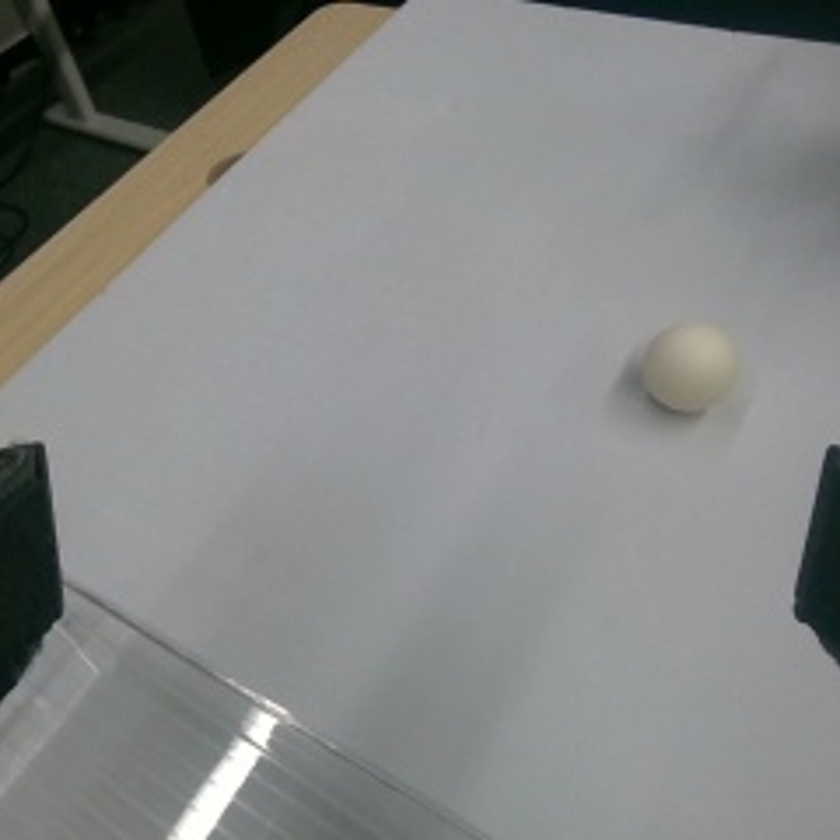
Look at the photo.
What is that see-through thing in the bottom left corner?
A clear plastic tray with ridges
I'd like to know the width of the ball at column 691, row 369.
about 4.1cm
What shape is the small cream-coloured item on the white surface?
Round, like a ball
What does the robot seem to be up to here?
It looks like the gripper is getting ready to pick up an item from the table.
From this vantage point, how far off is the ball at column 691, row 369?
about 32.7cm
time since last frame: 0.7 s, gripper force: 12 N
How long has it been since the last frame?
It has been 0.7 s since the last frame.
